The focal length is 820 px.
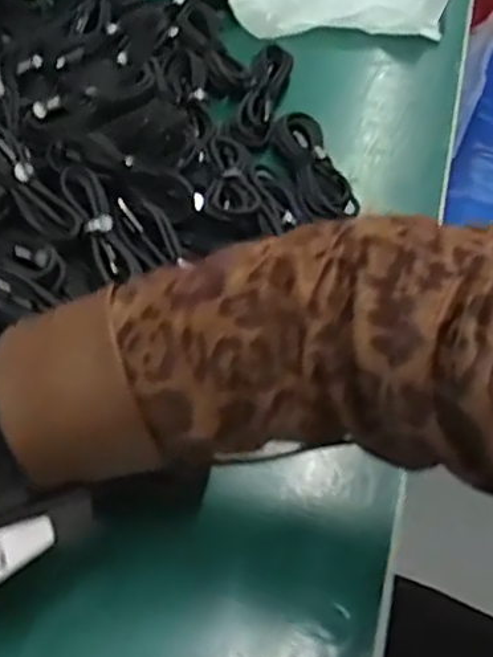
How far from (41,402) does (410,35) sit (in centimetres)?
50.8

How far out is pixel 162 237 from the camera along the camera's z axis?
52.5 cm

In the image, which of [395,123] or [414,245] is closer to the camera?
[414,245]

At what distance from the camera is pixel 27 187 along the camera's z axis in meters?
0.522

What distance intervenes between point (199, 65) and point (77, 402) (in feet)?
1.371

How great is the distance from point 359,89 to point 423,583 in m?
0.384

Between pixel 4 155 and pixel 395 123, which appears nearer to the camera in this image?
pixel 4 155

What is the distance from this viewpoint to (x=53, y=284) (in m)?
0.500

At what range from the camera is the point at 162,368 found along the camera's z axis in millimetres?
325

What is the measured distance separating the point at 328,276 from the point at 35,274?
23.6cm

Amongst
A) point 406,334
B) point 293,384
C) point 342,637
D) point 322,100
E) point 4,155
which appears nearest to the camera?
point 406,334

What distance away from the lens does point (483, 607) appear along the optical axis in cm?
58.3

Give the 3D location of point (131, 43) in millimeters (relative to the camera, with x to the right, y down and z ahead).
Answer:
(-93, -228, 656)

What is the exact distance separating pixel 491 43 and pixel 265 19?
0.930m

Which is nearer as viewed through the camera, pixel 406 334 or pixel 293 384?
pixel 406 334

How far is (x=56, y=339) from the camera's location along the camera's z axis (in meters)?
0.327

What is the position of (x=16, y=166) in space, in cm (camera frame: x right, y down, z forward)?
(-15.0, -10.6, 52.4)

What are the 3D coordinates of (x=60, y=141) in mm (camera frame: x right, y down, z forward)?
(-129, -129, 559)

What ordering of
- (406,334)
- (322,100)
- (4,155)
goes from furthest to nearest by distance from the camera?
(322,100) → (4,155) → (406,334)

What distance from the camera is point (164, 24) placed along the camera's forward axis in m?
0.684

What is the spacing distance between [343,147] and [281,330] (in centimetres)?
31.9

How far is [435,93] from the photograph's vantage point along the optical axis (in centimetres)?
70.0

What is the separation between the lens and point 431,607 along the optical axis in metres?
0.621
